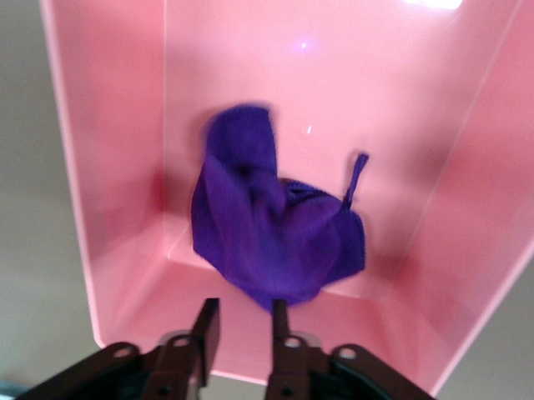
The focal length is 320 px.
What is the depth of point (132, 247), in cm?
24.8
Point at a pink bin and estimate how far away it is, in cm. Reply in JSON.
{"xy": [421, 85], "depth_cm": 22.3}
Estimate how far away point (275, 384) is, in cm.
8.9
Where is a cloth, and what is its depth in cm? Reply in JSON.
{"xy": [282, 239], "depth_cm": 21.8}
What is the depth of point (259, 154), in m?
0.245
